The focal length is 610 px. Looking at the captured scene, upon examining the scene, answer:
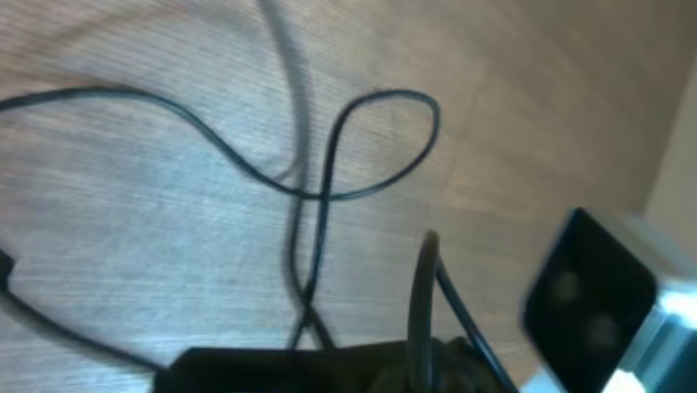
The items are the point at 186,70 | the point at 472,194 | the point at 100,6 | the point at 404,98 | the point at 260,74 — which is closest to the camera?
the point at 100,6

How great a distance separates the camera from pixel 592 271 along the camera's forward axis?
154 millimetres

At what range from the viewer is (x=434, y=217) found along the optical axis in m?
0.403

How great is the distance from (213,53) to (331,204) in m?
0.107

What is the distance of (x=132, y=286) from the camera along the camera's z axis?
262 millimetres

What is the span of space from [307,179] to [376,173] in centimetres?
5.2

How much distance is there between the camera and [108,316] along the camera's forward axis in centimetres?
25.8

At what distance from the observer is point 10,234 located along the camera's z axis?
0.223 meters

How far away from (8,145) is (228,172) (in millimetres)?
87

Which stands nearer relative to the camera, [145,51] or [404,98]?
[145,51]

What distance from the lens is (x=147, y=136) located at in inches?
9.73

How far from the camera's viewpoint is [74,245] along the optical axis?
24.0 centimetres

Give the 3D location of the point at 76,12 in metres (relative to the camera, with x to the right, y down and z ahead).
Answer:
(-0.091, -0.062, 0.216)

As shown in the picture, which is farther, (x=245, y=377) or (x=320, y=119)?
(x=320, y=119)

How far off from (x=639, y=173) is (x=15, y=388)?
2.133 feet

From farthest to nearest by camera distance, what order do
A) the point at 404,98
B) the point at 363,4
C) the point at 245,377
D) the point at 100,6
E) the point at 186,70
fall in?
the point at 404,98, the point at 363,4, the point at 186,70, the point at 100,6, the point at 245,377

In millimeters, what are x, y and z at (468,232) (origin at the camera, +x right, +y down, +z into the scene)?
(88, 26, 439)

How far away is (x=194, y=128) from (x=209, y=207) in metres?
0.037

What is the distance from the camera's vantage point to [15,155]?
0.217m

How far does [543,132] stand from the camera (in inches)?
18.94

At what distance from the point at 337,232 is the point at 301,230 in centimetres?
2.6

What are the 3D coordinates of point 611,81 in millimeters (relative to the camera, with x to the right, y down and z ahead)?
(250, -109, 551)

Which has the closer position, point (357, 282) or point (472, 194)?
point (357, 282)
